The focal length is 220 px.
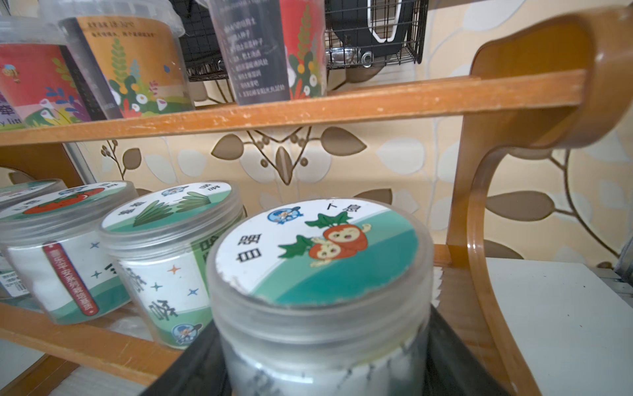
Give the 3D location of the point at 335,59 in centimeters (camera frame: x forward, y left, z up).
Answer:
(21.3, -1.3, 12.0)

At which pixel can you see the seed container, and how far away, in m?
[318,253], 0.066 m

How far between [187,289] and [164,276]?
0.015 meters

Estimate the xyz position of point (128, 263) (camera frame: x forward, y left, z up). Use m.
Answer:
(0.125, 0.109, -0.037)

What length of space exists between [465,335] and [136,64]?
256 mm

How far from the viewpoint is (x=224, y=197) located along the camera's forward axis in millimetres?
150

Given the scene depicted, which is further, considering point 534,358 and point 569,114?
point 534,358

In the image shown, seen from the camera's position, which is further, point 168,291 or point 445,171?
point 445,171

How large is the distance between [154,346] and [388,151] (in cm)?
38.1

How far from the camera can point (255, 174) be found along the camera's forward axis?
482mm

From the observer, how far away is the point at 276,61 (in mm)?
105

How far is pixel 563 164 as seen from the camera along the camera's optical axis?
0.337 meters

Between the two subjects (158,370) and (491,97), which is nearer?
(491,97)

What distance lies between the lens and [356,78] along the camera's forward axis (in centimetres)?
36.3

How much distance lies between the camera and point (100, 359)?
147 mm

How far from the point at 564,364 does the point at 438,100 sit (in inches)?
14.39

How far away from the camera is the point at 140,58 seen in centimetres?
13.2

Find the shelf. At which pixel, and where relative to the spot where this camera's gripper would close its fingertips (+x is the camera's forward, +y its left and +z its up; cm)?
(307, 110), offset (-0.9, 0.6, 8.1)

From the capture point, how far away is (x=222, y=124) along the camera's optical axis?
0.098m
